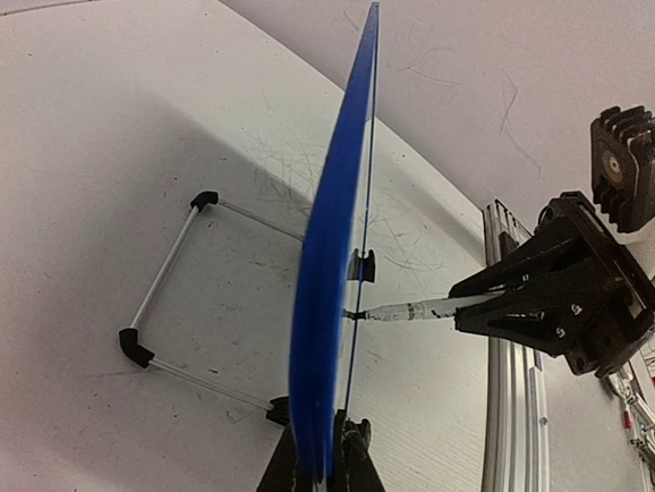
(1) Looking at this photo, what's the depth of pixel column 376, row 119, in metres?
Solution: Looks like 0.682 metres.
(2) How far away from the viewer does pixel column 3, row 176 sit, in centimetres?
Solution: It's about 20.5 centimetres away.
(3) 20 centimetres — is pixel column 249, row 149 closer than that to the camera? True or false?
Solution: false
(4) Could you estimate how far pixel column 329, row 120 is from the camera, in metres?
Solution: About 0.553 metres from the camera.
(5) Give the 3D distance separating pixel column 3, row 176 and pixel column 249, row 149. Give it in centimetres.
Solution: I'd say 24.6 centimetres.
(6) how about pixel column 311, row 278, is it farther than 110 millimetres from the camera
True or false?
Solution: false
